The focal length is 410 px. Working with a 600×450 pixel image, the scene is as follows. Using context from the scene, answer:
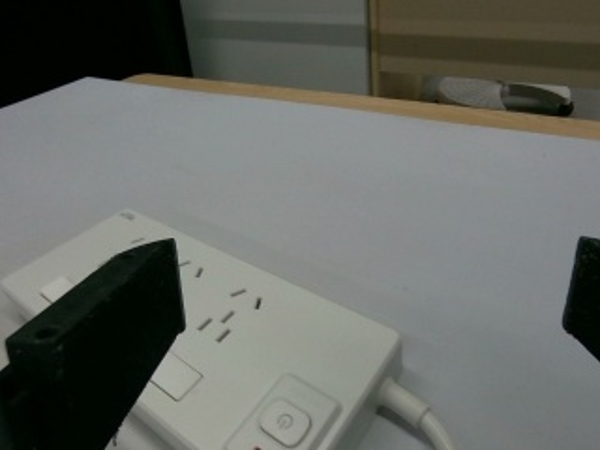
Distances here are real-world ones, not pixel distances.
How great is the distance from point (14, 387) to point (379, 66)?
1503mm

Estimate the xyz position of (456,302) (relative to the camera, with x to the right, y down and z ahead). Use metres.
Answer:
(0.086, 0.043, 0.217)

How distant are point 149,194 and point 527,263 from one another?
0.293 meters

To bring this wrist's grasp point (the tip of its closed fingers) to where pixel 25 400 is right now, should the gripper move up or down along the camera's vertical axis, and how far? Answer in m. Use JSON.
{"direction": "down", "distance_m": 0.018}

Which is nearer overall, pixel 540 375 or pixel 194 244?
pixel 540 375

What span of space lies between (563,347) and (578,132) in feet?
0.968

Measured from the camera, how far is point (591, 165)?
307 millimetres

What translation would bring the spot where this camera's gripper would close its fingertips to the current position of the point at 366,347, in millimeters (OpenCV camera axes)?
(10, 47, 63)

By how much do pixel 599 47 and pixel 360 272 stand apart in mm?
1293

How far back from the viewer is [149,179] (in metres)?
0.377

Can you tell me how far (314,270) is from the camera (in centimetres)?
25.3

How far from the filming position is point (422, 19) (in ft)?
4.151

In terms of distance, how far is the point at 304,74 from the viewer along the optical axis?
1526mm

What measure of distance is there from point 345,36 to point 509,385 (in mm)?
1417

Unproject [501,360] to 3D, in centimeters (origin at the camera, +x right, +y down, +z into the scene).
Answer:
(9.6, 6.5, 18.6)

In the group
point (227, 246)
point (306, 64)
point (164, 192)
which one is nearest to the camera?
point (227, 246)

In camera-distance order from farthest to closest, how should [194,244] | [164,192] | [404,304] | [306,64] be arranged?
[306,64] > [164,192] > [194,244] > [404,304]

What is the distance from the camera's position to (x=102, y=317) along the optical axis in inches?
2.76

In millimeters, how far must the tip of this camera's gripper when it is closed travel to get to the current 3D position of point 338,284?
133

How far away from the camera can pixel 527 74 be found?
1.215 metres

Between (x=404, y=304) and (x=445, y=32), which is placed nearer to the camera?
(x=404, y=304)

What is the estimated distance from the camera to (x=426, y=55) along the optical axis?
132.1 centimetres

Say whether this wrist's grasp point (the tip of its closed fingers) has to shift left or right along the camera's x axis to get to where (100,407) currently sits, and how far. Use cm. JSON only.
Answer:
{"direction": "left", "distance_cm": 5.1}

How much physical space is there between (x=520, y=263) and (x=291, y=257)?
0.141 m

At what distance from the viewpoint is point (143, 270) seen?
0.083 m

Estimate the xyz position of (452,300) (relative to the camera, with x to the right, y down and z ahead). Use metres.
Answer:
(0.085, 0.042, 0.219)

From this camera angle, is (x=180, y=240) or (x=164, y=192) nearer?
(x=180, y=240)
